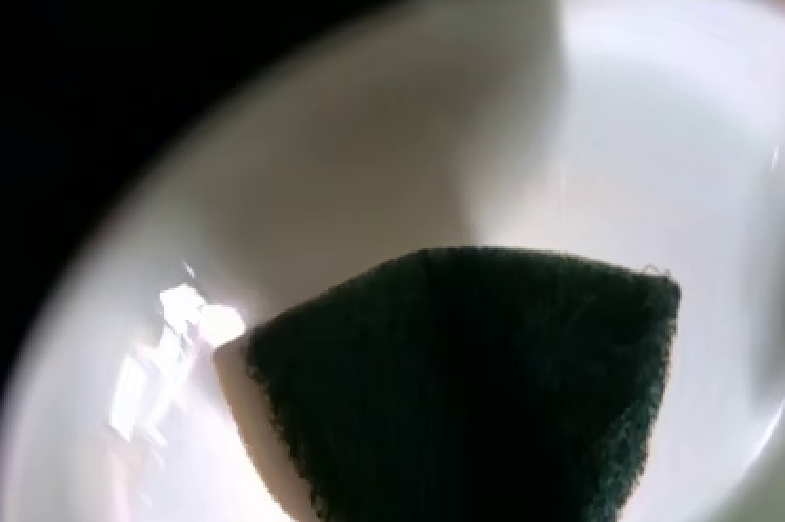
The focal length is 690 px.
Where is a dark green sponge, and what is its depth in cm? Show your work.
Position in the image: (459, 377)
Endpoints: (276, 428), (649, 428)
Apparent span = 649 - 276 = 373 px
True span ≈ 4.2 cm
Depth = focal length · true span / apparent span = 690 · 4.2 / 373 = 7.8 cm
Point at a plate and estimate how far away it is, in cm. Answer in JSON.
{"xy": [613, 112], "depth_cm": 12.5}
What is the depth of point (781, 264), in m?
0.15
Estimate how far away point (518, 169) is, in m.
0.13
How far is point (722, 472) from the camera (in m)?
0.19
